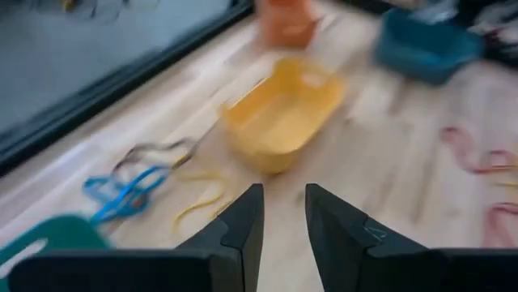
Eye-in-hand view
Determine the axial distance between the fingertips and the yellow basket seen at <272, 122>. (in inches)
10.0 inches

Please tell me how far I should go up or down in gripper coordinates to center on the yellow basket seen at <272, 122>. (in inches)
1.3 inches down

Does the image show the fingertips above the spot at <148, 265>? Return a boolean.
True

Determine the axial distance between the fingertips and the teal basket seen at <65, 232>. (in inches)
3.1 inches

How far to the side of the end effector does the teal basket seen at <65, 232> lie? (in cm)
17.0 centimetres left

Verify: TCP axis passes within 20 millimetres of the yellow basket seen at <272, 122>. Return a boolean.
False

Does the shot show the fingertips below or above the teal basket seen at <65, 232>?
Above

